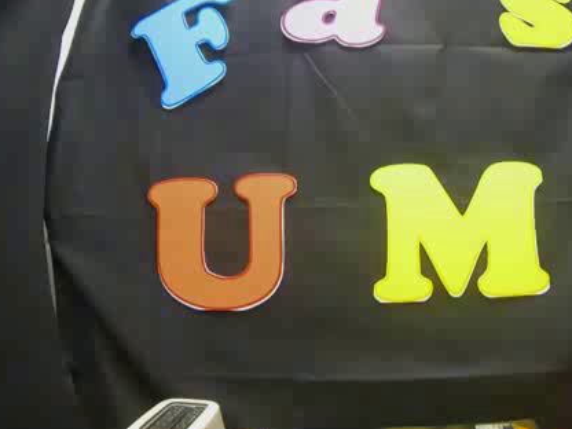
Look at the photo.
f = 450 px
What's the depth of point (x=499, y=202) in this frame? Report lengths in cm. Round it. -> 75 cm
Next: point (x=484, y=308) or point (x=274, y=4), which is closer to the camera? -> point (x=484, y=308)
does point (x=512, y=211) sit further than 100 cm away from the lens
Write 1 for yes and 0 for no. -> 0
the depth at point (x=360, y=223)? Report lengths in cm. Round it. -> 80 cm
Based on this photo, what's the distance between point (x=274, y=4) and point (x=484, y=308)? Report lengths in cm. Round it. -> 87 cm
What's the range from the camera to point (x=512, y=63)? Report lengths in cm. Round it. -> 78 cm
